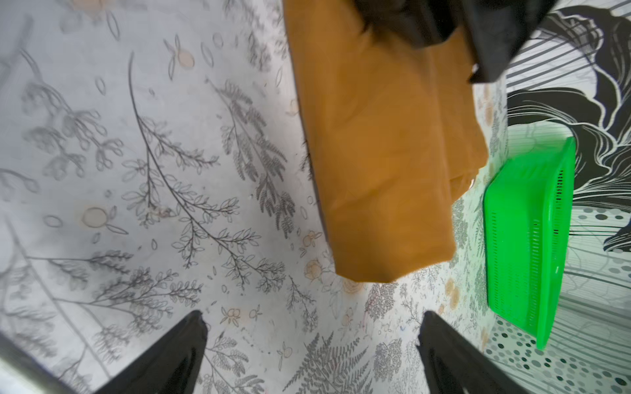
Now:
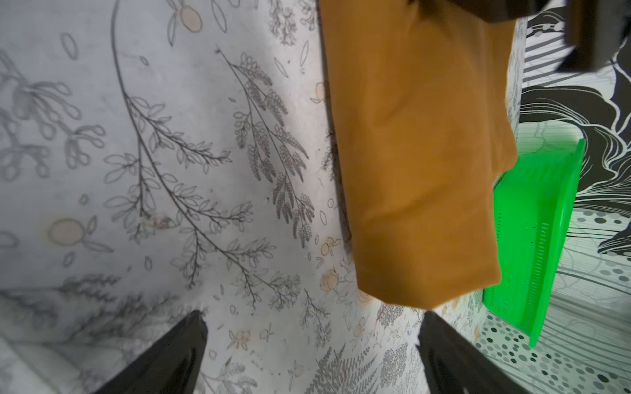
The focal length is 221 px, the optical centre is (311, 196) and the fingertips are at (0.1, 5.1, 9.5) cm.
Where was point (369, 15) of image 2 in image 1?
[325, 45]
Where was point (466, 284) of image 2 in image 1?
[422, 260]
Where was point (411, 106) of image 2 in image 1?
[364, 113]
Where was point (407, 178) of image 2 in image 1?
[364, 172]
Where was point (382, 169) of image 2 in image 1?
[342, 166]
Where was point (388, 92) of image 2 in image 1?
[345, 102]
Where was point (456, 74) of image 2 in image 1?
[404, 85]
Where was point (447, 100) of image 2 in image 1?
[397, 107]
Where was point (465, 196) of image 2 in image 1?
[413, 186]
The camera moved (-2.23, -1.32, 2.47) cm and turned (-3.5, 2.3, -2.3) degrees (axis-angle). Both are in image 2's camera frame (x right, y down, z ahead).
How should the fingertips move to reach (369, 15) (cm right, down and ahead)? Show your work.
In image 1: (325, 45)
Lens distortion: small
With the camera's turn undone = (325, 45) rotated by (3.5, -2.3, 2.3) degrees = (323, 25)
Disparity in x = 323 - 369 = -46 px
Pixels from centre = 323 - 311 = 12 px
Depth = (focal length * move right - pixels from centre * move ahead) / disparity = (221 * (-2.23) - 12 * 2.47) / (-46) = (-492.83 - 29.64) / (-46) = -522.47 / (-46) = 11.4 cm
Right of the camera ≈ 3.0 cm
Down from the camera ≈ -8.7 cm
Offset = (right, down, depth) - fingertips = (3.0, -8.7, 11.4) - (0.1, 5.1, 9.5) = (2.9, -13.8, 1.9) cm
Would the fingertips close on that exact spot? no
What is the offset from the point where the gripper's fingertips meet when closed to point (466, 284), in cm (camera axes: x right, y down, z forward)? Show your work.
In image 1: (422, 260)
Lens distortion: small
With the camera's turn undone = (422, 260) rotated by (3.5, -2.3, 2.3) degrees = (407, 249)
Disparity in x = 407 - 466 = -59 px
Pixels from centre = 407 - 311 = 96 px
Depth = (focal length * move right - pixels from centre * move ahead) / disparity = (221 * (-2.23) - 96 * 2.47) / (-59) = (-492.83 - 237.12) / (-59) = -729.95 / (-59) = 12.4 cm
Right of the camera ≈ 8.7 cm
Down from the camera ≈ 4.6 cm
Offset = (right, down, depth) - fingertips = (8.7, 4.6, 12.4) - (0.1, 5.1, 9.5) = (8.6, -0.5, 2.9) cm
Would the fingertips close on that exact spot? no
